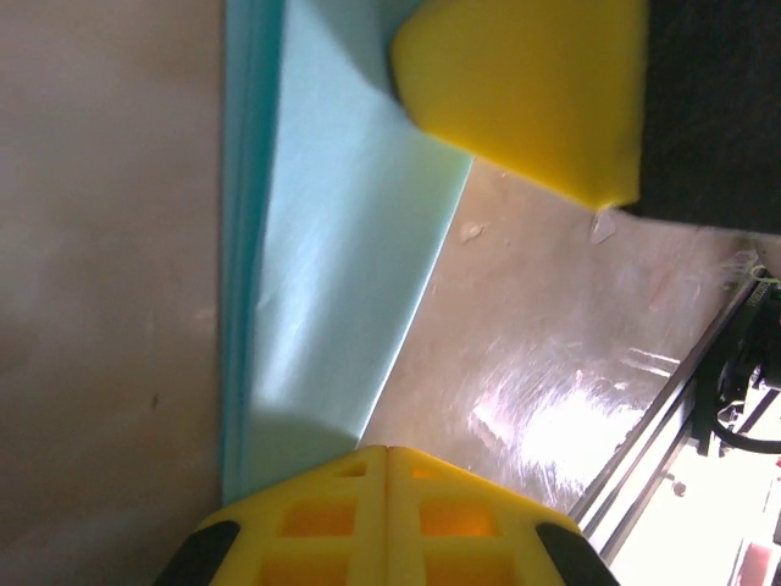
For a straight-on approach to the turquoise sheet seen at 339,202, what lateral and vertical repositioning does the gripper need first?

0.8 centimeters left, then 5.2 centimeters up

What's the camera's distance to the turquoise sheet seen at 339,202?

Roughly 7.6 centimeters

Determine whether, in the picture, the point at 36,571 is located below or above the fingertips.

Below

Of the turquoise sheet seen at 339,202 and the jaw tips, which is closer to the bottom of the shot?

The jaw tips

